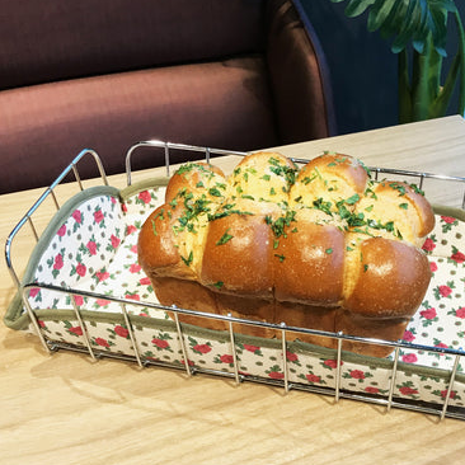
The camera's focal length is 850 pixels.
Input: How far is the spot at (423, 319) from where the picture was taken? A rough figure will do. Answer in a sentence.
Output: In this image, the depth of the spot at (423, 319) is roughly 573 mm.
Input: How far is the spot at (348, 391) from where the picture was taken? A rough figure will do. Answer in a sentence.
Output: In this image, the depth of the spot at (348, 391) is roughly 542 mm.
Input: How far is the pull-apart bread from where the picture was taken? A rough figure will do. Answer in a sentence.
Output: In this image, the depth of the pull-apart bread is roughly 514 mm.
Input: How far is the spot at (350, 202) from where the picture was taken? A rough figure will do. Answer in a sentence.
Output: In this image, the depth of the spot at (350, 202) is roughly 549 mm.
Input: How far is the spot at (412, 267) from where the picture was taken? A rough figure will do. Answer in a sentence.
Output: In this image, the depth of the spot at (412, 267) is roughly 514 mm.
